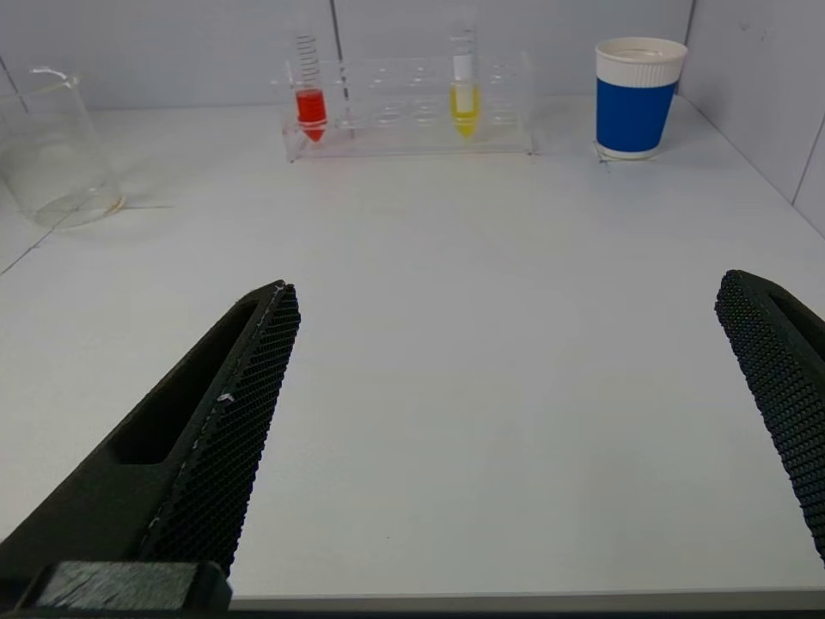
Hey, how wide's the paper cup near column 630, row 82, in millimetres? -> 63 millimetres.
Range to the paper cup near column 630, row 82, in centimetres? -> 47 centimetres.
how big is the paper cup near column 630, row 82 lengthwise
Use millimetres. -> 109 millimetres.
